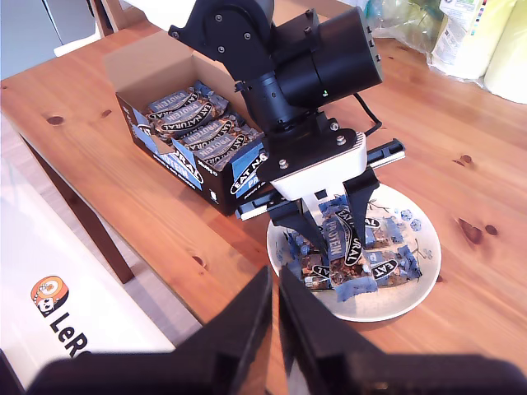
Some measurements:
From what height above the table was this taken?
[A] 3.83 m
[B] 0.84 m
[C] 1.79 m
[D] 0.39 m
[D]
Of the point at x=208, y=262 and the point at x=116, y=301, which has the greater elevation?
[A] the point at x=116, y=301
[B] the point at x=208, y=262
[A]
